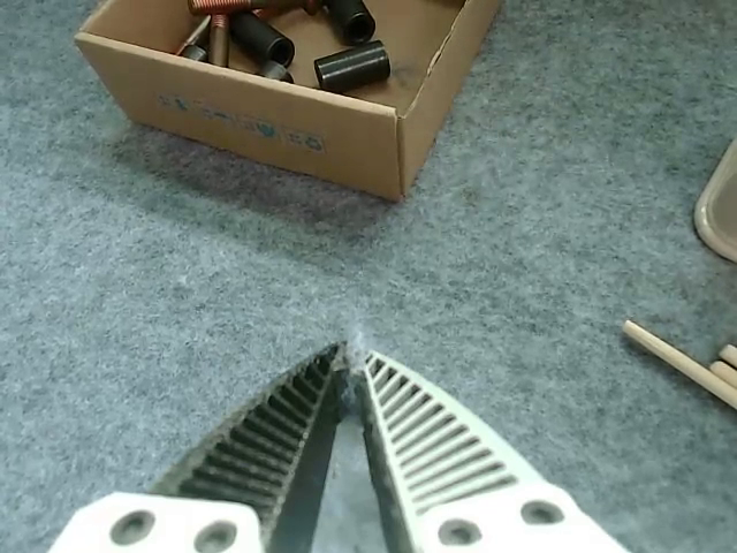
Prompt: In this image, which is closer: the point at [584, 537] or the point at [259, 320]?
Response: point at [584, 537]

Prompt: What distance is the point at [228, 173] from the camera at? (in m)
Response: 0.247

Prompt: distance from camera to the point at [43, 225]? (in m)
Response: 0.239

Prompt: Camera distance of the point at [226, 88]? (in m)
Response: 0.212

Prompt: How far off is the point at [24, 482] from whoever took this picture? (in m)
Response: 0.184

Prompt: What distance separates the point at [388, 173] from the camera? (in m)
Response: 0.215

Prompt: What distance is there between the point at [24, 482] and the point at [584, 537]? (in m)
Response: 0.192

